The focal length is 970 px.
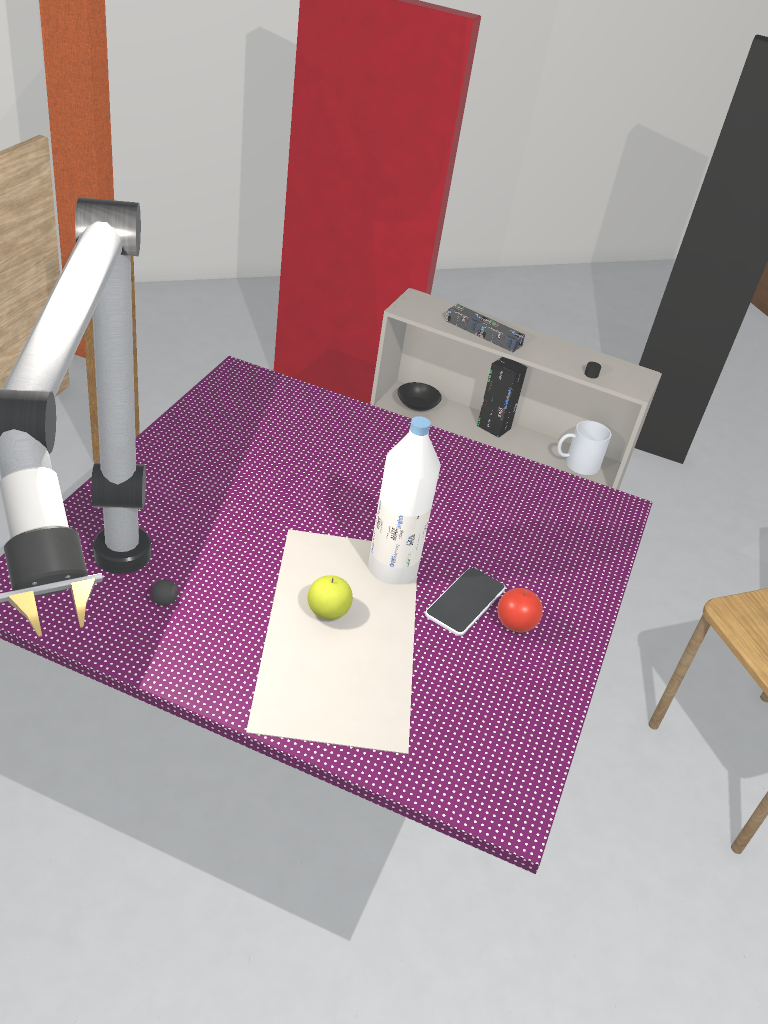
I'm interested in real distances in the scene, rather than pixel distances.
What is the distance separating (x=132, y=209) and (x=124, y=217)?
0.054ft

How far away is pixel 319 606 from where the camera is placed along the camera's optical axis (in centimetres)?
153.9

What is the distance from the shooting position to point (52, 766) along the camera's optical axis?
227.5 cm

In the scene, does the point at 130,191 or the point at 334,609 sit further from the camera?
the point at 130,191

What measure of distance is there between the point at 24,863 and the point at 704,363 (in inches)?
102.18

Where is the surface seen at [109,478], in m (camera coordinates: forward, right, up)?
(1.492, -0.424, 0.052)

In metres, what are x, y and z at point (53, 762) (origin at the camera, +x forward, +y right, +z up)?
(2.283, -0.781, -0.592)

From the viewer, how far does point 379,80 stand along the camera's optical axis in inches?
113.25

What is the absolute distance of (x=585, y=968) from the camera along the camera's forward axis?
2.08 metres

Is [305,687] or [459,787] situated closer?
[459,787]

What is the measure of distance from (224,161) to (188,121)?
0.700ft

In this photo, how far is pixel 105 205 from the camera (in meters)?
1.26

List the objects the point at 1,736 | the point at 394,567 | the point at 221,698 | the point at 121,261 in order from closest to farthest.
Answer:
1. the point at 121,261
2. the point at 221,698
3. the point at 394,567
4. the point at 1,736

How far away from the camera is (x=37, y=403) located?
1.06 m

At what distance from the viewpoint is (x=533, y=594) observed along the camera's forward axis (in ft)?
5.24

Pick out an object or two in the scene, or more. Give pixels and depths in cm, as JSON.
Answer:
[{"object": "bottle", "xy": [404, 506], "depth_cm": 155.0}, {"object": "phone", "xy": [465, 601], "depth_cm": 164.5}]

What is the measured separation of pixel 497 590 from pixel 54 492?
851 mm

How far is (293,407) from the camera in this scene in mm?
2031
